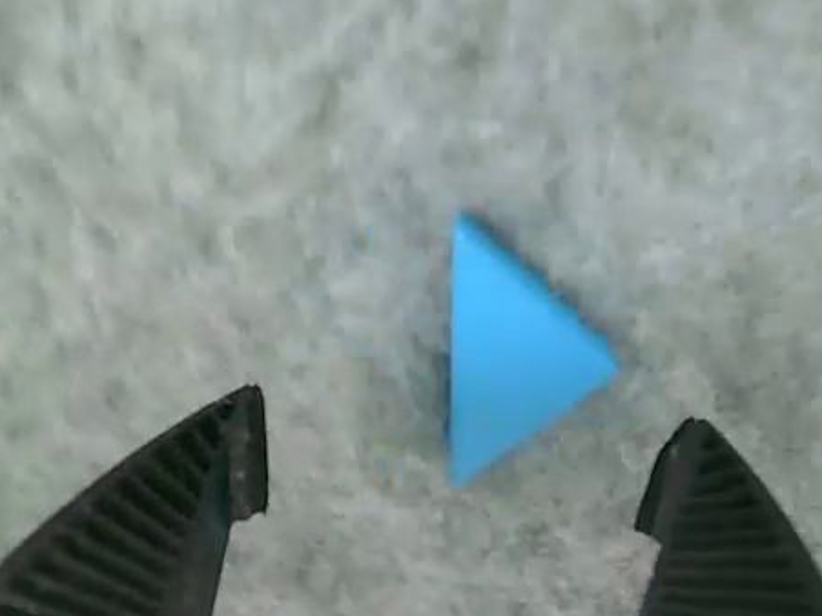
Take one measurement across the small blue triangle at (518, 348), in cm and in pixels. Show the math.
Real size ≈ 2.4 cm
Edge pixels: (451, 348), (612, 350)
Size in pixels = sqrt((612 - 451)^2 + (350 - 348)^2) = 161 px
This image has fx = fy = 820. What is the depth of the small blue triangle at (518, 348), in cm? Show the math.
Depth = focal length * real size / size in pixels = 820 * 2.4 / 161 = 12.2 cm
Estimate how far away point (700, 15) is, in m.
0.106
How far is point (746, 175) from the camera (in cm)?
11.5
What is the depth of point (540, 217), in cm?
12.3
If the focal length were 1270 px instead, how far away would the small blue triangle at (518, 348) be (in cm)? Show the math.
Depth = focal length * real size / size in pixels = 1270 * 2.4 / 161 = 18.9 cm
